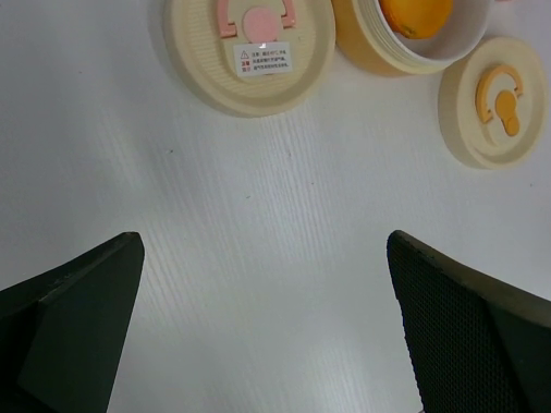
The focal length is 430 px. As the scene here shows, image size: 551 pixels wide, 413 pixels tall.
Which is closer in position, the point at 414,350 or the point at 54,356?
the point at 54,356

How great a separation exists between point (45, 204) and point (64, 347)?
6.90 inches

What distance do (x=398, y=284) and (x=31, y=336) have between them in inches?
4.21

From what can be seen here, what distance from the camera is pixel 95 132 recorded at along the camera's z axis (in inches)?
9.80

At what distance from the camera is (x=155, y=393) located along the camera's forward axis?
28.8 centimetres

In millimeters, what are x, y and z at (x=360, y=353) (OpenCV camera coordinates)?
(71, 122, 362)

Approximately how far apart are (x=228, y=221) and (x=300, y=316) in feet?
0.318

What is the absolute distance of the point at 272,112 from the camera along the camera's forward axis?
0.281 m

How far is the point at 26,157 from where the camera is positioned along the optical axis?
0.770 ft

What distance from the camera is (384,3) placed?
11.20 inches

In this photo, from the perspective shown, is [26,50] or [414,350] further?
[26,50]

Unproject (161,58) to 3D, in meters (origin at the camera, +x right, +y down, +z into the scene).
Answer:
(-0.071, -0.093, 0.259)

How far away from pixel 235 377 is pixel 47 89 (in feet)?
0.756

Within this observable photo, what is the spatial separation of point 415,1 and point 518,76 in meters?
0.147

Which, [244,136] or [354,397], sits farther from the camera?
[354,397]

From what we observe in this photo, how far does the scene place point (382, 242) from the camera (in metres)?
0.356

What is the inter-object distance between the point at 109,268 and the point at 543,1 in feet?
1.523

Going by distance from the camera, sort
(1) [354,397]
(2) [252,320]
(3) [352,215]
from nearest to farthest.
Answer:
(2) [252,320], (3) [352,215], (1) [354,397]

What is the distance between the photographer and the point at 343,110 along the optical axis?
322mm

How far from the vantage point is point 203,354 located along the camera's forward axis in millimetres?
300

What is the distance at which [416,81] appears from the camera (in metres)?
0.349

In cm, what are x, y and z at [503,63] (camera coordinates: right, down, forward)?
(19.9, -12.5, 37.1)

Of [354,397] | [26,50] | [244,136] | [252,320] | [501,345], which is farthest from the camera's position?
[354,397]
